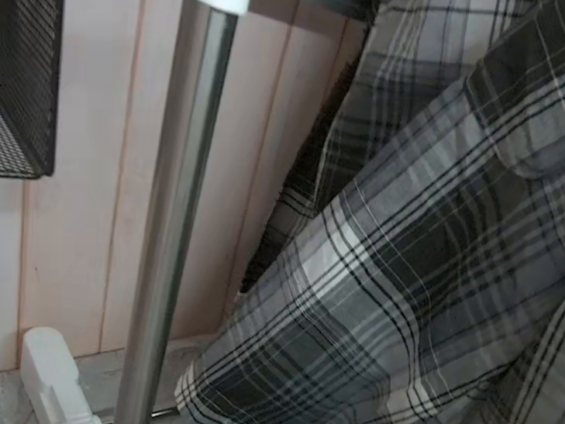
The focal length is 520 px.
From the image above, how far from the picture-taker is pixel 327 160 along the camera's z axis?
0.414 metres

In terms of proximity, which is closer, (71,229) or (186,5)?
(186,5)

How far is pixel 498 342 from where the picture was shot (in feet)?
0.941

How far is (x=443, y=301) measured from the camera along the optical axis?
0.321 meters

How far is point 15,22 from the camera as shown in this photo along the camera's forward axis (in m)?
0.314

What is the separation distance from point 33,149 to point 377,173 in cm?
19.5

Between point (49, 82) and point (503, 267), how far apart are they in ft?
0.819

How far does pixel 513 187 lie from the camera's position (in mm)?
285

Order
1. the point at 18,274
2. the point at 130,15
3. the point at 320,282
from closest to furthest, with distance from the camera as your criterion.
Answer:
the point at 320,282
the point at 130,15
the point at 18,274

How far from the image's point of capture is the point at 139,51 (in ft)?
1.516

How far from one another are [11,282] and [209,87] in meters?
0.336

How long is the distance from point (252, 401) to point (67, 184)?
0.234m

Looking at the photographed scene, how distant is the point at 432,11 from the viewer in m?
0.348

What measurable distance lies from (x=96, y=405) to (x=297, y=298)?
249 millimetres

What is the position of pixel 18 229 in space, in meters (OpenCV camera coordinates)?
(-0.215, 0.018, 0.469)

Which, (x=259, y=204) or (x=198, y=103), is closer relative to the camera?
(x=198, y=103)

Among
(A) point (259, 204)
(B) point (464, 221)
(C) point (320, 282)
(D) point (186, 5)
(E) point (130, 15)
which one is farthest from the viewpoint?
(A) point (259, 204)

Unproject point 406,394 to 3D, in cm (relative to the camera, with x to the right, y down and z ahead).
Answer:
(8.6, 11.9, 33.9)

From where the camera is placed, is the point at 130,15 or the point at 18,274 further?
the point at 18,274

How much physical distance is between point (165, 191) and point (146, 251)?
1.33 inches

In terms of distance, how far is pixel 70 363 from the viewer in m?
0.466

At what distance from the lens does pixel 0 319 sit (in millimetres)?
490

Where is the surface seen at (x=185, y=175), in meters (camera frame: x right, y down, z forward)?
(-0.043, -0.013, 0.256)
